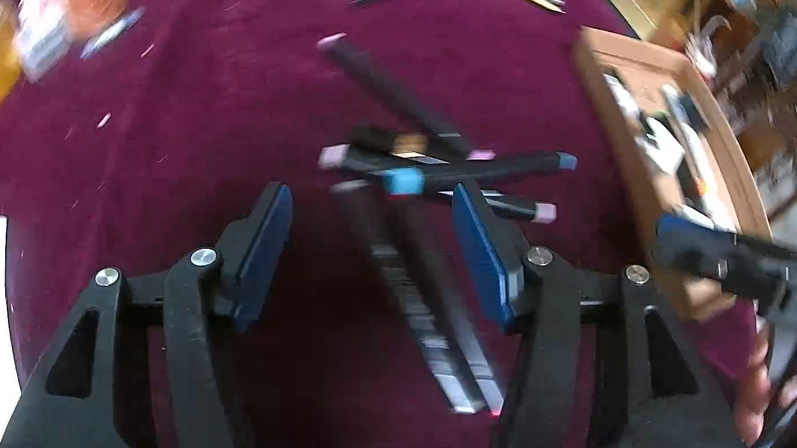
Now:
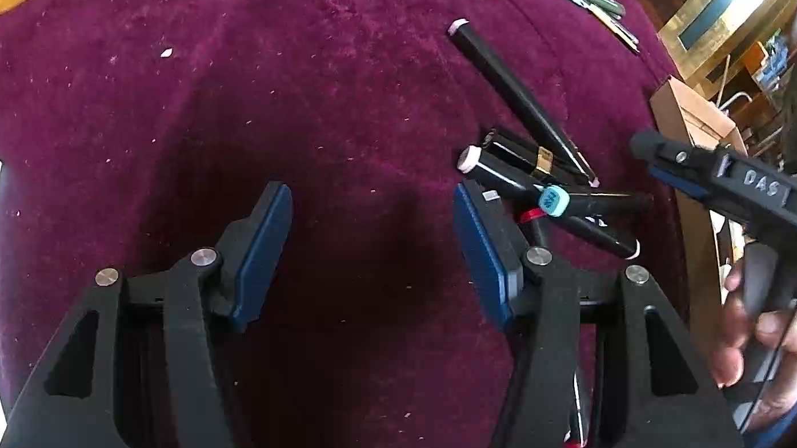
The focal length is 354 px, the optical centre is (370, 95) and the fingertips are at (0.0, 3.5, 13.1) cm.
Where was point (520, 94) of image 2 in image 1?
[391, 89]
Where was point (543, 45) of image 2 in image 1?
[435, 34]
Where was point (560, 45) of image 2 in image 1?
[456, 28]
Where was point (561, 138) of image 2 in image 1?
[434, 120]
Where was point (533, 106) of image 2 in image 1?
[405, 96]
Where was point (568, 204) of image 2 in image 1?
[427, 181]
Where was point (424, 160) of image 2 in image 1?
[301, 167]
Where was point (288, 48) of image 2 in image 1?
[186, 99]
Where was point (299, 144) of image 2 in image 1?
[198, 175]
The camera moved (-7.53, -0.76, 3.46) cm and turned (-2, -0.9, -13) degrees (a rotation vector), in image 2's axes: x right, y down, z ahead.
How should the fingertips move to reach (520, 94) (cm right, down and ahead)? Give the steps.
Same point in image 1: (391, 89)
Lens distortion: too large to triangulate
Depth by eye ~ 20.8 cm
Right of the camera ~ 9.5 cm
Down from the camera ~ -0.1 cm
From the fingertips = (right, down, depth) - fingertips = (9.5, -0.1, 20.8) - (0.0, 3.5, 13.1) = (9.5, -3.6, 7.7) cm
If I closed now, would that point be between the fingertips? no
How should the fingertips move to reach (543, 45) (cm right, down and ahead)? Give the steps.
Same point in image 1: (435, 34)
Lens distortion: too large to triangulate
Depth by eye ~ 27.7 cm
Right of the camera ~ 14.9 cm
Down from the camera ~ -4.3 cm
From the fingertips = (right, down, depth) - fingertips = (14.9, -4.3, 27.7) - (0.0, 3.5, 13.1) = (14.9, -7.8, 14.6) cm
If I closed now, would that point be between the fingertips? no
